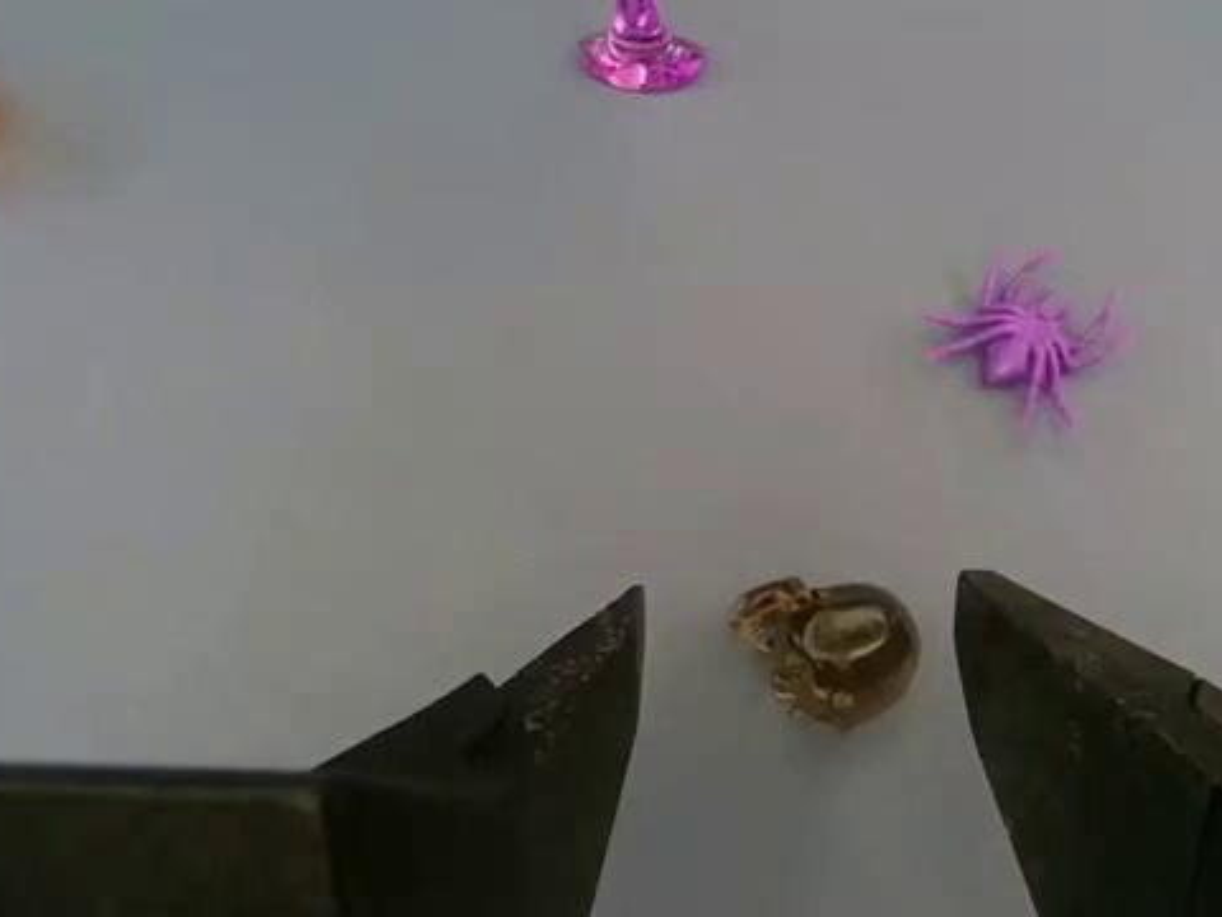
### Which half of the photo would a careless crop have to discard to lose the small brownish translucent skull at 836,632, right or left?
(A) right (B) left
(A)

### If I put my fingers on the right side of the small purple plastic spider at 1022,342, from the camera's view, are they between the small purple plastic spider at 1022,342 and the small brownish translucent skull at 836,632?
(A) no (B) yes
(A)

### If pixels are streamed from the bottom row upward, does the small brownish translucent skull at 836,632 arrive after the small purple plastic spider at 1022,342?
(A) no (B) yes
(A)

